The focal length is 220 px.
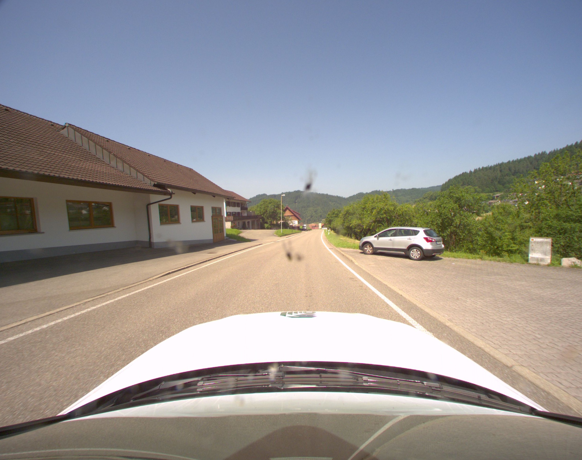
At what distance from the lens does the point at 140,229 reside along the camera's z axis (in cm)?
1462

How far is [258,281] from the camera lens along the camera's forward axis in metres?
6.48

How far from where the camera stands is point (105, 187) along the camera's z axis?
10002mm

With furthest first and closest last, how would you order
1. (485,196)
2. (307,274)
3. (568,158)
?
(568,158), (485,196), (307,274)

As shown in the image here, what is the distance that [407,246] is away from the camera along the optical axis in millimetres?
10549

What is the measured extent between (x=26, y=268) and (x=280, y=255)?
32.7 ft

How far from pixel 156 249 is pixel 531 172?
128 feet

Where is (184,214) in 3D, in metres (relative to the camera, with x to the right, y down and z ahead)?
(-9.29, -1.20, 18.30)

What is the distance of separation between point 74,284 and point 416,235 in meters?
12.8

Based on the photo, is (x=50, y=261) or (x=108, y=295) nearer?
(x=108, y=295)

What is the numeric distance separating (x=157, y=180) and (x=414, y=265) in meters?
15.4

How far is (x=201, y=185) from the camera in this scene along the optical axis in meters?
21.2

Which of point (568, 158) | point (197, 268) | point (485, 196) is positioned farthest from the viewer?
point (568, 158)

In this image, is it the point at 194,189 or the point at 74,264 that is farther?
the point at 194,189

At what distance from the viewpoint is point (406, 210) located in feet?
77.3

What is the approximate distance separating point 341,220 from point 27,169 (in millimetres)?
33815

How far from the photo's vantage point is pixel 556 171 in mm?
20326

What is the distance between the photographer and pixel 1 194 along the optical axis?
841 cm

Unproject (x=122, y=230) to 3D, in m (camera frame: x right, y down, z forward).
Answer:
(-10.86, 0.13, 13.67)

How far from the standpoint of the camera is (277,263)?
389 inches

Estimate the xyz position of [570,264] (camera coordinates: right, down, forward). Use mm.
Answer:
(10926, 1398, 8627)

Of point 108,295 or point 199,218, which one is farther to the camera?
point 199,218

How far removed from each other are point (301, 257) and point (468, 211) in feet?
44.5
